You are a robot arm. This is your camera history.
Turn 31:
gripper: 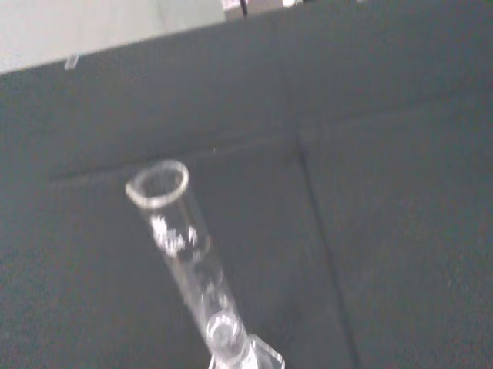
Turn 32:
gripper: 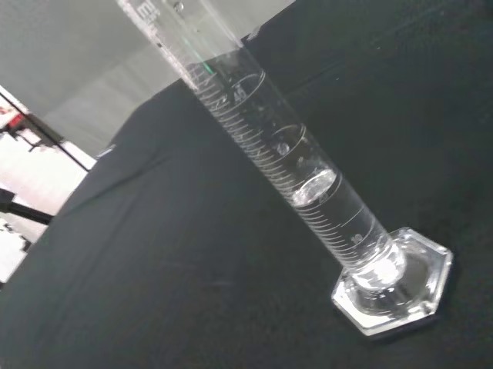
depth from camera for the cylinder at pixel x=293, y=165 Roughly 0.195 m.
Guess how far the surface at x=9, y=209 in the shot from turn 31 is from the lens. The camera is 0.557 m from the surface at x=9, y=209 in the shot from turn 31.
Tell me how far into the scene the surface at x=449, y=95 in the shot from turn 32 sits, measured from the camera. The depth is 0.327 m.
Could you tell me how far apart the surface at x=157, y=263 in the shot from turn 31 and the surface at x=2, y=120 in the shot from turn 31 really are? roughly 0.427 m
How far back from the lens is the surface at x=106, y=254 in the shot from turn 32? Its depth is about 0.517 m.
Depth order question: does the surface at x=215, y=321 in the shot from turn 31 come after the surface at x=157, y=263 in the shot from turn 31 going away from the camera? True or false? False
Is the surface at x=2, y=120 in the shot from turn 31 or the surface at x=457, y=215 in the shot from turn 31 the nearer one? The surface at x=457, y=215 in the shot from turn 31 is closer.
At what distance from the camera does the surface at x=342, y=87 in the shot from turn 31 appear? Looks like 0.606 m.
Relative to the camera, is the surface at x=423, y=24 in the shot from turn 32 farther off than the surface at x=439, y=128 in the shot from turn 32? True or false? True
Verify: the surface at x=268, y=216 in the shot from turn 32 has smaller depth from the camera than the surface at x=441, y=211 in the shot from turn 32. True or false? False
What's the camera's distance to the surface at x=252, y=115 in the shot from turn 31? Roughly 0.599 m from the viewpoint.
